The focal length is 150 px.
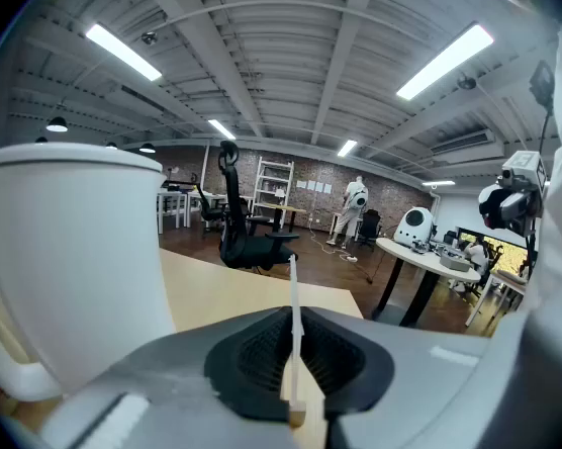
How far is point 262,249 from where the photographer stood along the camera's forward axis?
1063 mm

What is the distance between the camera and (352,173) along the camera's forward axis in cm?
410.0

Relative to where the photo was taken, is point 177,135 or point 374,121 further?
point 177,135

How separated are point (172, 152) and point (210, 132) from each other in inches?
56.69

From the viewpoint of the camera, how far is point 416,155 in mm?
2743

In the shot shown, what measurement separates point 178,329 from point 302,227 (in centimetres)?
445.7

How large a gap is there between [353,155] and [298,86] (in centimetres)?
261.7

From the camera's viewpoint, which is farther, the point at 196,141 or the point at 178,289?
the point at 196,141

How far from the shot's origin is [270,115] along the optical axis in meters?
3.069

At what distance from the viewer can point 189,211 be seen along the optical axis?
300.2cm

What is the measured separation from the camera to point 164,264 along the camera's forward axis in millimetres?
316

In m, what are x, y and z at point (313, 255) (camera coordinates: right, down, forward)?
(0.574, 0.542, 2.600)

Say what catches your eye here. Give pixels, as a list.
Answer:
- holder [293,412]
- card [293,300]

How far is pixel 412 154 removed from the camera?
278.9cm

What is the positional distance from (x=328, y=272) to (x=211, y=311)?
2020mm

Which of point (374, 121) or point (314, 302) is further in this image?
point (374, 121)

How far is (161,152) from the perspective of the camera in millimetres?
4047

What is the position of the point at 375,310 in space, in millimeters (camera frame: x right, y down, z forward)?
(943, 870, 1250)
